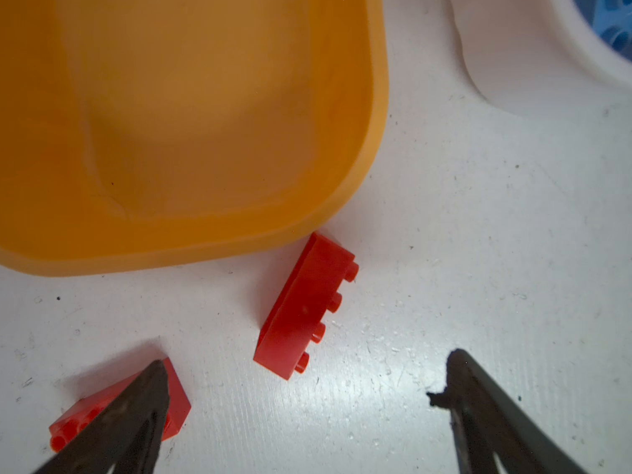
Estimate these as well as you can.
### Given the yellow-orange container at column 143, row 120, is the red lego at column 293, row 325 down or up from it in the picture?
Down

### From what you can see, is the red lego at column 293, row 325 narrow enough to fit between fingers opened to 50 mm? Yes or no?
Yes

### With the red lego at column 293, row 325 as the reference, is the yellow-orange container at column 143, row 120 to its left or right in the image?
Left

